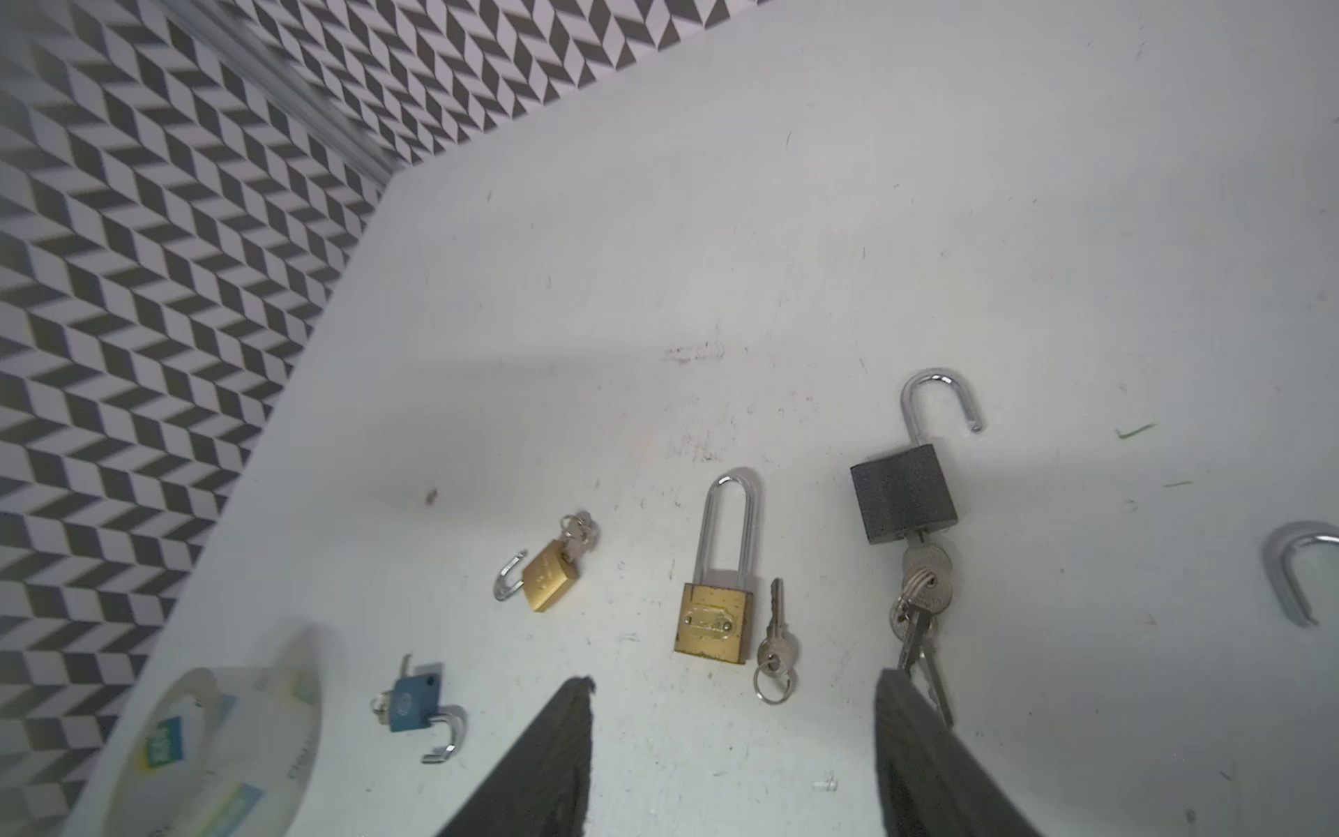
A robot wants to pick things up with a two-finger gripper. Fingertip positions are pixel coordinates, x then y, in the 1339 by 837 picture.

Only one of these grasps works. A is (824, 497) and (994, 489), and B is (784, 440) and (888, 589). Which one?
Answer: A

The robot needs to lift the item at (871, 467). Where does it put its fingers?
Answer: [[822, 538], [1011, 520]]

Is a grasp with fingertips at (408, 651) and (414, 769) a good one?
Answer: Yes

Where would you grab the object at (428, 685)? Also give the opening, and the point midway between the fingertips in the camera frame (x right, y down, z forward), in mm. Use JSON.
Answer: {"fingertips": [[404, 755], [420, 654]], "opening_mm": 46, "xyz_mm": [-166, 133, 252]}

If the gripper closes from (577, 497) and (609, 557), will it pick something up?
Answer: No

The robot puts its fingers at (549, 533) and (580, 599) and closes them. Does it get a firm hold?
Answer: Yes

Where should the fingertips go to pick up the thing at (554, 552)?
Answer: [[521, 609], [584, 542]]

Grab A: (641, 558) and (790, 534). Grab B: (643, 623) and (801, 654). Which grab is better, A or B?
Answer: B

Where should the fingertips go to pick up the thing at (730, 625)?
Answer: [[665, 612], [776, 633]]

